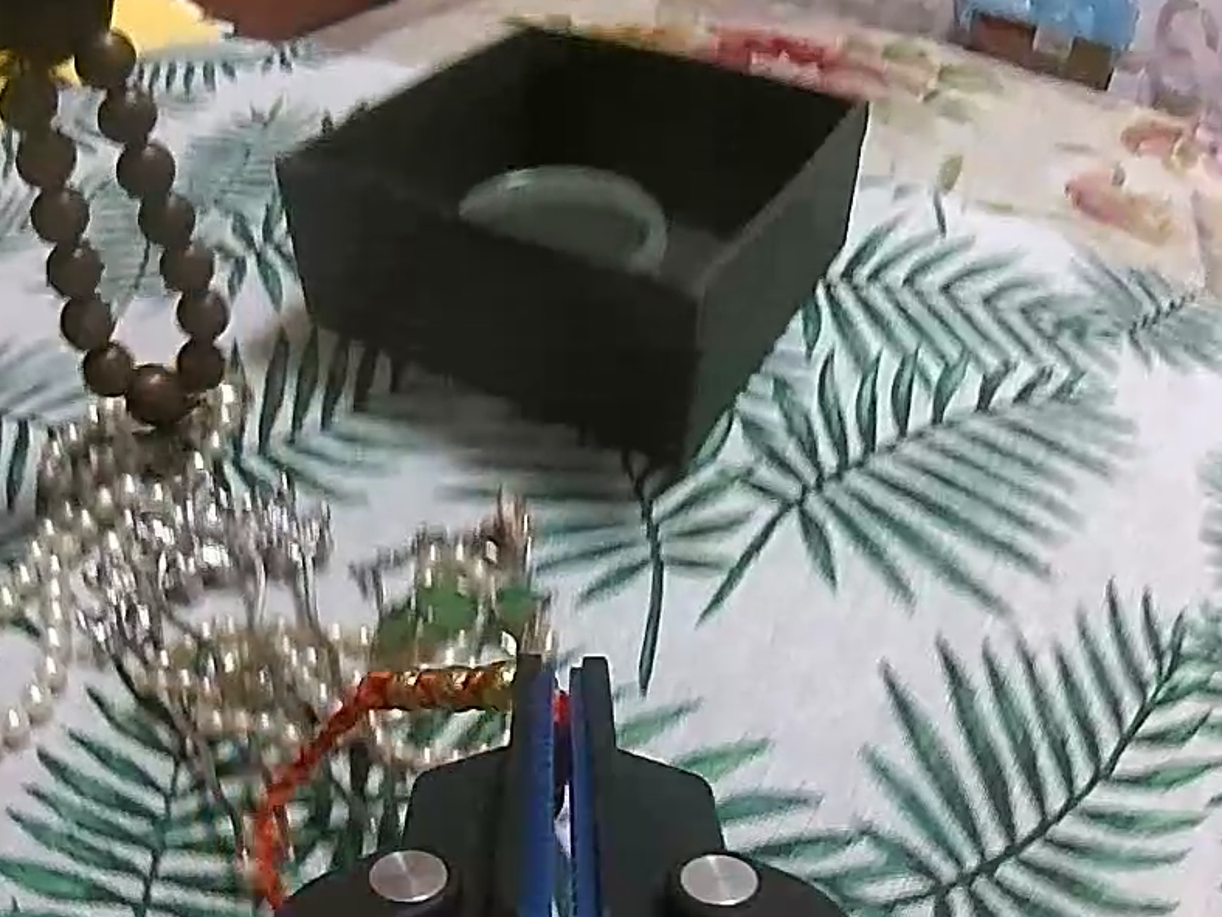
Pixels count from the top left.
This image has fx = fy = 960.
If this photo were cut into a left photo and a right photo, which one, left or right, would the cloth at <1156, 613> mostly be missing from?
left
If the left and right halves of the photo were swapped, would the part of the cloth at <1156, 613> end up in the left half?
yes
